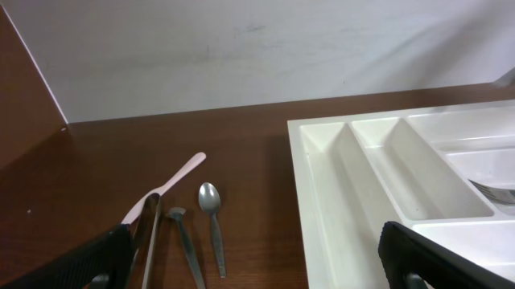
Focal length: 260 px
How much space is there between your fingertips and the spoon at pixel (208, 193)? Give it in meters. -> Straight-line range from the fingertips to the spoon at pixel (208, 193): 0.246 m.
Sideways distance, fingertips to the white tray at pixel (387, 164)? Give it in meters. -> The left/right gap between the gripper fingers and the white tray measures 0.188 m right.
What forward advance puts the fingertips level with the white tray? Give it in meters. -> The gripper's remaining advance to be level with the white tray is 0.259 m.
